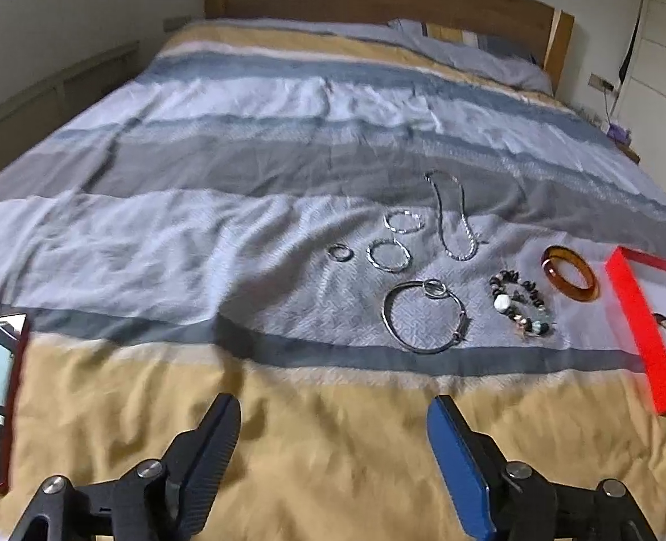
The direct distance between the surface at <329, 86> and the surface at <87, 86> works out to 52.5 inches.
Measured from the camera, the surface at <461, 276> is 12.0 inches away.
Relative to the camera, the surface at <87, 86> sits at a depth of 47.7 inches.
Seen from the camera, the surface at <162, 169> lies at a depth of 16.1 inches.
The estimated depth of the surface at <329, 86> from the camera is 30.0 inches.
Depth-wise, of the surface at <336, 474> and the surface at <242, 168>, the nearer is the surface at <336, 474>.
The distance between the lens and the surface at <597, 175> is 23.2 inches.
